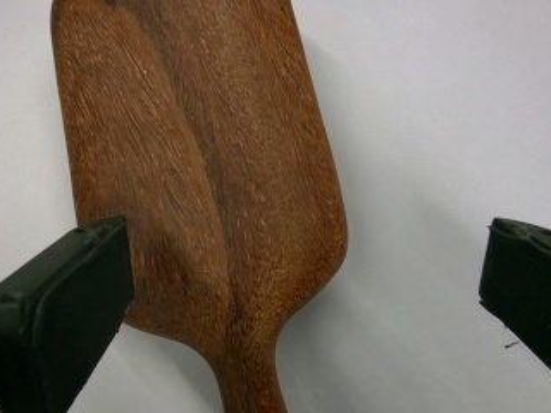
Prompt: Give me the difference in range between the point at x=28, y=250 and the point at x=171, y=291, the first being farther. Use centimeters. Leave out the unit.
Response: 4.2

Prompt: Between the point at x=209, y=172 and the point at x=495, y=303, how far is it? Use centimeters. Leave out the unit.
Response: 8.1

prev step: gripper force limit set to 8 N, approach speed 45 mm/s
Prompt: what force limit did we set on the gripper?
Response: 8 N

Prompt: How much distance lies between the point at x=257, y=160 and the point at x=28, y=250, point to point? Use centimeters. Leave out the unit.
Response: 10.3

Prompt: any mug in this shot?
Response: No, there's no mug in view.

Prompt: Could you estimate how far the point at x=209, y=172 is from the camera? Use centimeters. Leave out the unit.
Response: 10.8

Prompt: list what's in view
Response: A brown wooden paddle-shaped object with a handle, and two dark gripper fingers at the left and right edges.

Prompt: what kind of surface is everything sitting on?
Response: plain white surface

